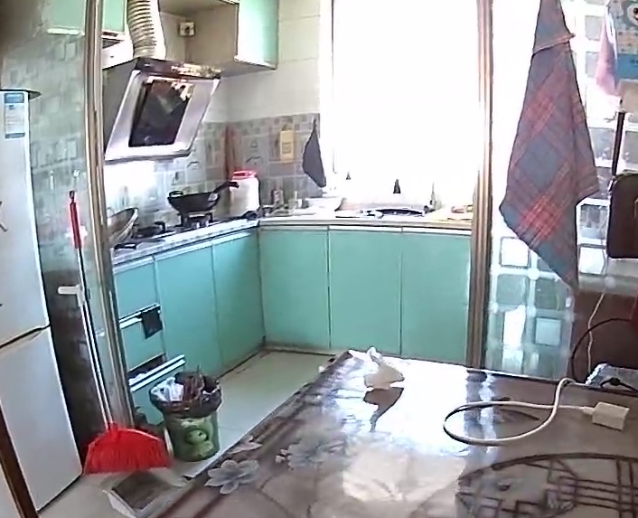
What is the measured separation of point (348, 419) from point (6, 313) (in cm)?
145.3

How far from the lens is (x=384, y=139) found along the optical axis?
3.296 meters

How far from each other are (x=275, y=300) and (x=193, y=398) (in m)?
1.238

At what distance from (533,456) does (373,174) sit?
2890 millimetres

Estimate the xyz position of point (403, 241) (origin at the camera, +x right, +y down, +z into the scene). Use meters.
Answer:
(0.425, -0.092, 2.822)

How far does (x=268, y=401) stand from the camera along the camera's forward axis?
2532 mm

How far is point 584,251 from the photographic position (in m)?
1.152

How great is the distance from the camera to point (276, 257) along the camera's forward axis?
312.9cm

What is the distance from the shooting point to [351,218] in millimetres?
2962

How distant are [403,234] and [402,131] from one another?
0.774 metres

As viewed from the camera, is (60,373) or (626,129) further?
(60,373)

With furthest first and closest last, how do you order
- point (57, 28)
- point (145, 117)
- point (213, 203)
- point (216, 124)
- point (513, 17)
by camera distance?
point (216, 124)
point (213, 203)
point (145, 117)
point (57, 28)
point (513, 17)

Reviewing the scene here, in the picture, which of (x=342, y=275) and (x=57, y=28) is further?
(x=342, y=275)

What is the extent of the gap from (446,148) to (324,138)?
2.526 ft

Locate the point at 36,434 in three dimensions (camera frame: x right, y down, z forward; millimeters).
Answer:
(-1022, 551, 1727)

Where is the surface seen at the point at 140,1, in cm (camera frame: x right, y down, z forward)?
(-94.2, -139.3, 259.8)

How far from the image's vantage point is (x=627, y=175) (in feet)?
3.463

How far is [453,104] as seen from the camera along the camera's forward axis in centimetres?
310.0

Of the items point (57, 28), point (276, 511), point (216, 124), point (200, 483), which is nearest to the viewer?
point (276, 511)

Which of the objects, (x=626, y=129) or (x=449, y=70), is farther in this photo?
(x=449, y=70)

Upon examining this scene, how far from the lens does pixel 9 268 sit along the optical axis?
5.418ft

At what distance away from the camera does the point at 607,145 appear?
1.094 metres

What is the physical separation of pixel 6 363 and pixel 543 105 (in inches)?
67.84
